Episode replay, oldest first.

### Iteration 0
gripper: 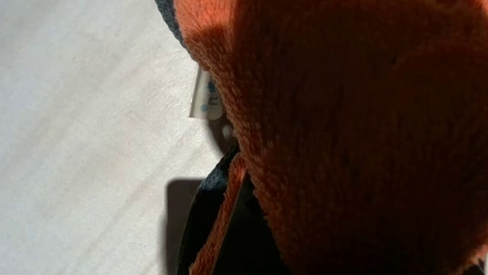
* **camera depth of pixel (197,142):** 14 cm
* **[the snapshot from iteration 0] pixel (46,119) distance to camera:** 15 cm
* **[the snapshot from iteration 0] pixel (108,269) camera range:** 15 cm

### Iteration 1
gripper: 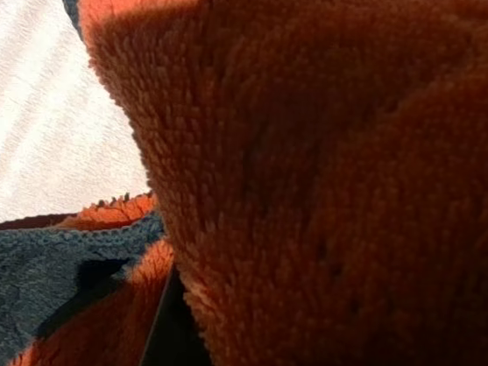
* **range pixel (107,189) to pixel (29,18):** 4 cm

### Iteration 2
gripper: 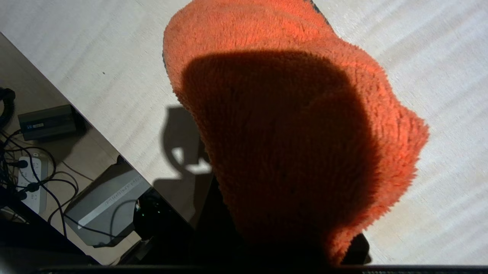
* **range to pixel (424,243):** 14 cm
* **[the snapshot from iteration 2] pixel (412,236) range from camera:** 14 cm
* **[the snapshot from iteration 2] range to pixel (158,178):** 15 cm
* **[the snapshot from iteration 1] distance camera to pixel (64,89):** 14 cm
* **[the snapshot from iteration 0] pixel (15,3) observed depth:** 15 cm
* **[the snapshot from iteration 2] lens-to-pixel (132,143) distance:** 15 cm
